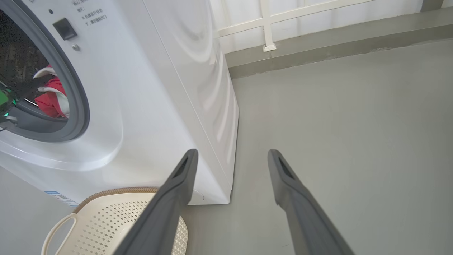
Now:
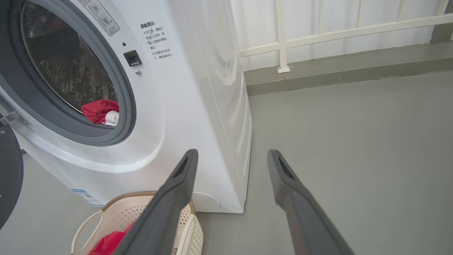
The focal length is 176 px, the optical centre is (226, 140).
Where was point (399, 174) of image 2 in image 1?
[392, 150]
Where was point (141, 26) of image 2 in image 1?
out of view
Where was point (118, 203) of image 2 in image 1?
[91, 203]
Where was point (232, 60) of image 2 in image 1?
[206, 34]
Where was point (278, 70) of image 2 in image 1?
[264, 49]
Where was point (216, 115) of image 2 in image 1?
[182, 96]
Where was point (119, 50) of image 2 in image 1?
[48, 20]
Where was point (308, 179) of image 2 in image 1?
[298, 162]
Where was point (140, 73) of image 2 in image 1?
[78, 49]
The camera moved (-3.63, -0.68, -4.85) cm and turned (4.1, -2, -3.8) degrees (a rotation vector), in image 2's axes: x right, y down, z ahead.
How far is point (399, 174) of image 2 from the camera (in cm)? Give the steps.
Same point in image 1: (392, 150)
Lens distortion: too large to triangulate
Depth by eye ≈ 50.0 cm
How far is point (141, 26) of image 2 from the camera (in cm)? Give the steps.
Same point in image 1: out of view, so can't triangulate
Depth by eye ≈ 22.3 cm
